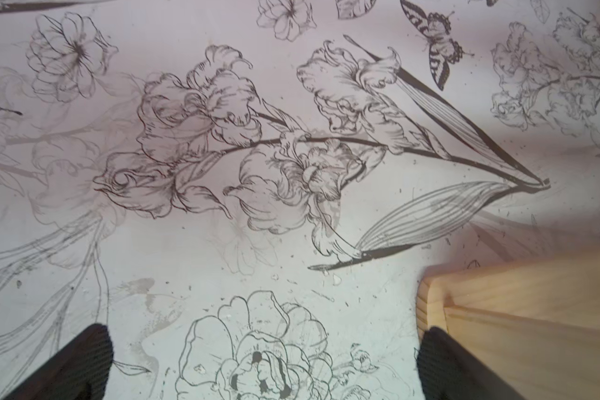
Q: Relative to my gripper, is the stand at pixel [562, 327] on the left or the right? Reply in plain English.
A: The stand at pixel [562, 327]? right.
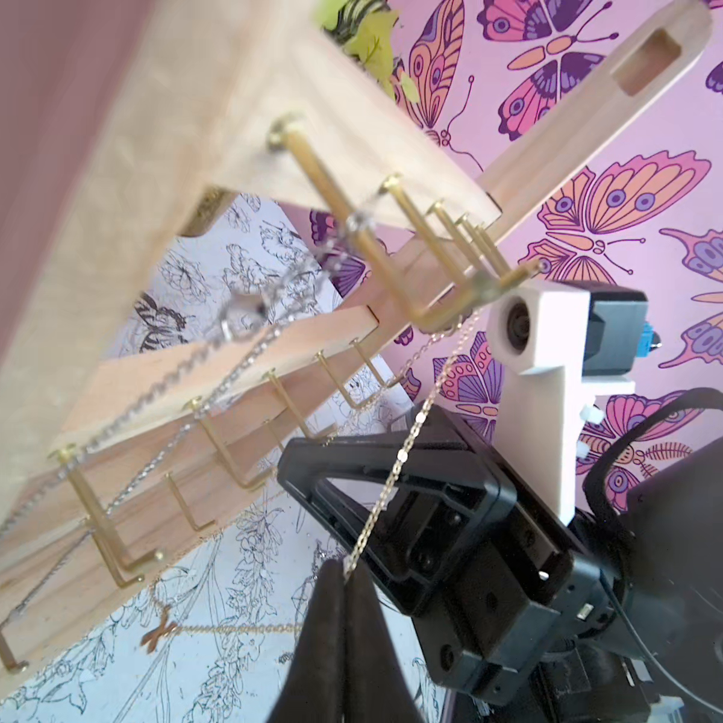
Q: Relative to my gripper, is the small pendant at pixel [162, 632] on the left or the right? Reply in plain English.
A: The small pendant at pixel [162, 632]? left.
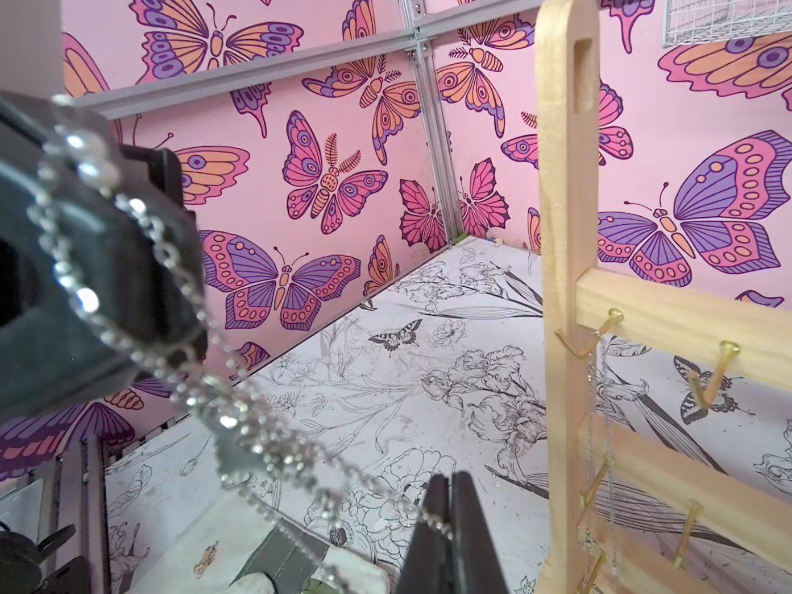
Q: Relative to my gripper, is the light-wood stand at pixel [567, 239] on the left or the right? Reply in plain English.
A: The light-wood stand at pixel [567, 239]? right.
